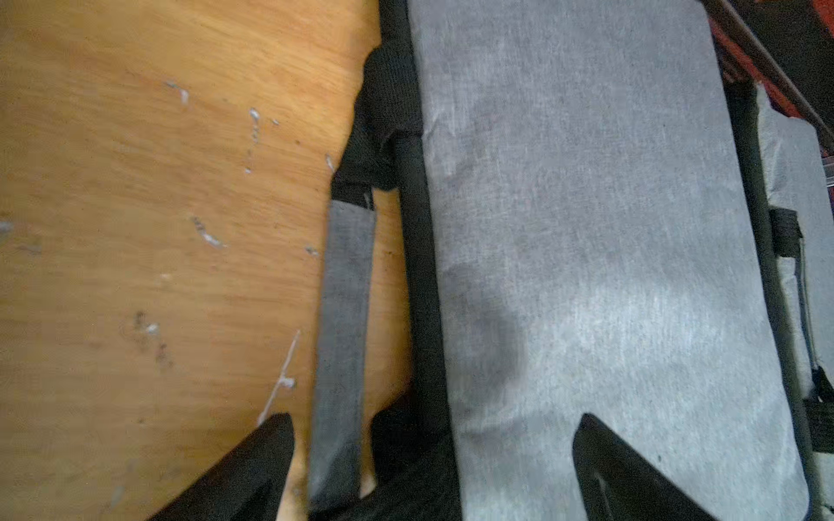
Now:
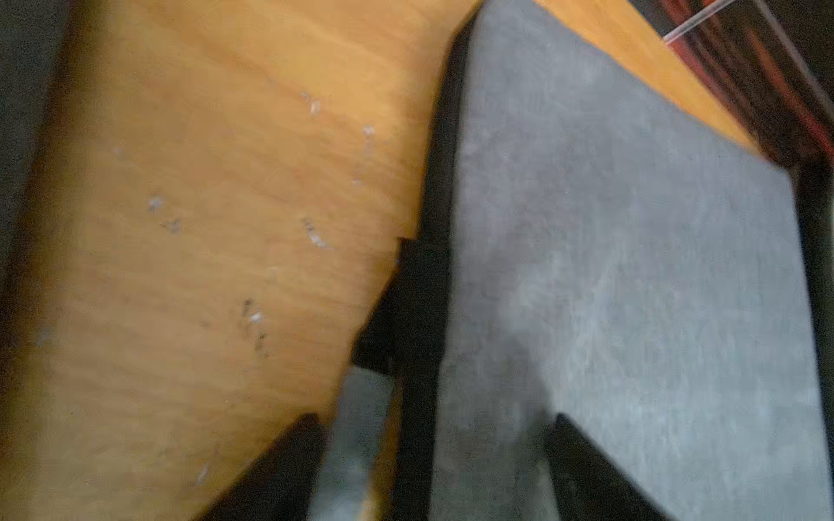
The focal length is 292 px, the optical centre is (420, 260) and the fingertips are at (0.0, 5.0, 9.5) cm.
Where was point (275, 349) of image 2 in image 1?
[181, 357]
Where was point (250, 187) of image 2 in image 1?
[120, 193]
